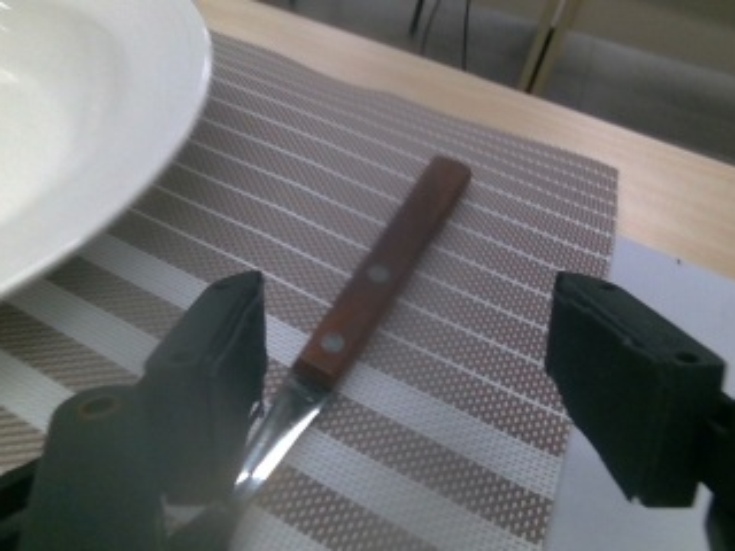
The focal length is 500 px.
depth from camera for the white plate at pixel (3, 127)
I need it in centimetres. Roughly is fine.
17
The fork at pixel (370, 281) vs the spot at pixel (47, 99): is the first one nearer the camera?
yes
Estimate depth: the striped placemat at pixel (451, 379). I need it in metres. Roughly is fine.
0.14
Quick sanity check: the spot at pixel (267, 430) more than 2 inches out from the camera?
yes
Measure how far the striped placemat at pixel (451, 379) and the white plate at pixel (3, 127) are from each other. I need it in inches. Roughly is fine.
7
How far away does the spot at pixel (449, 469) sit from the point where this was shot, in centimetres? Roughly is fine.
12
